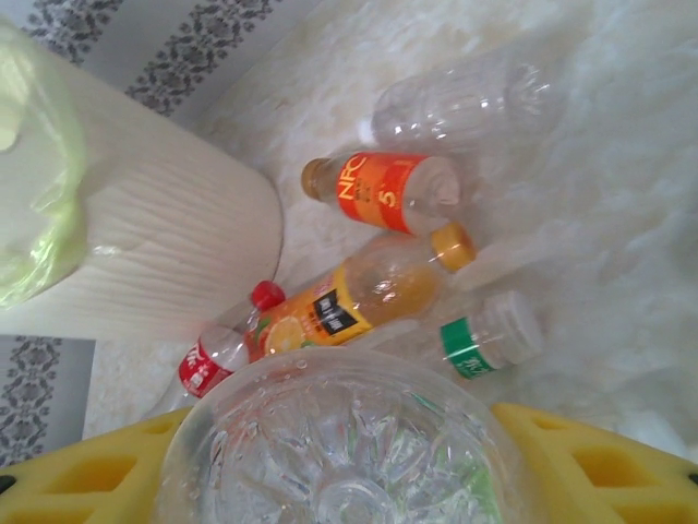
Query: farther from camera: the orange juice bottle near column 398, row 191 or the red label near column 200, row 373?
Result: red label
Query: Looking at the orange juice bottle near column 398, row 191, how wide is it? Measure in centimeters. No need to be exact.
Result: 5
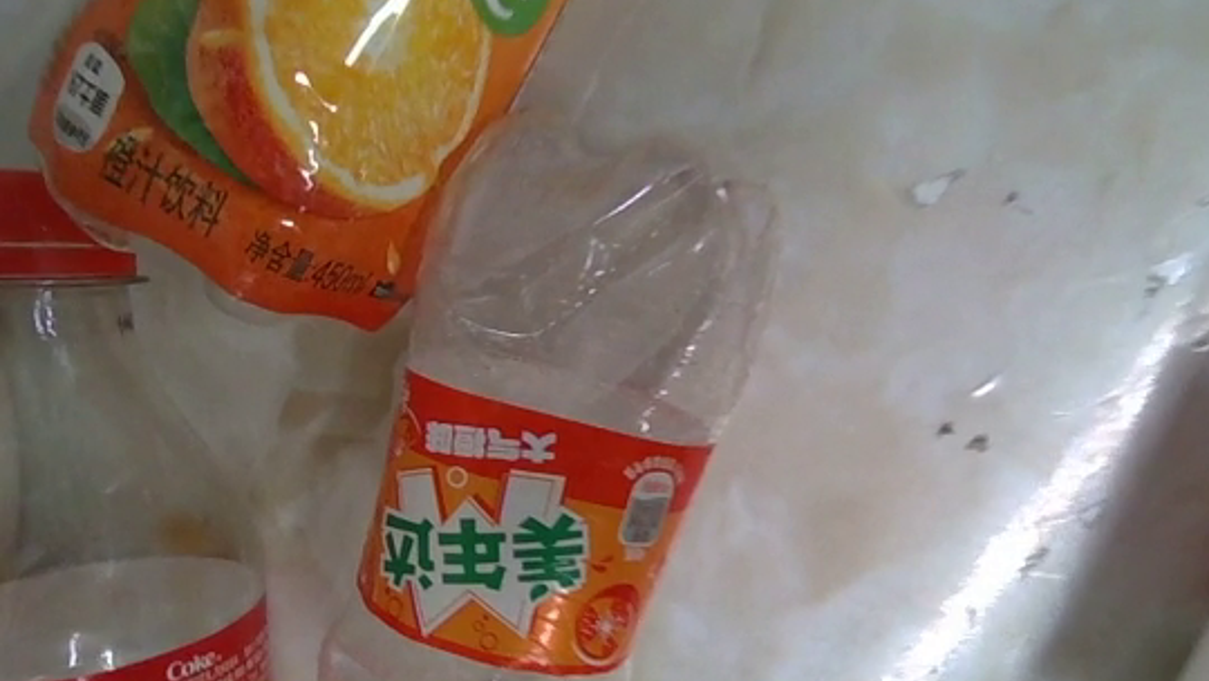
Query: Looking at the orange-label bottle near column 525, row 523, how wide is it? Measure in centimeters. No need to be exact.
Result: 5
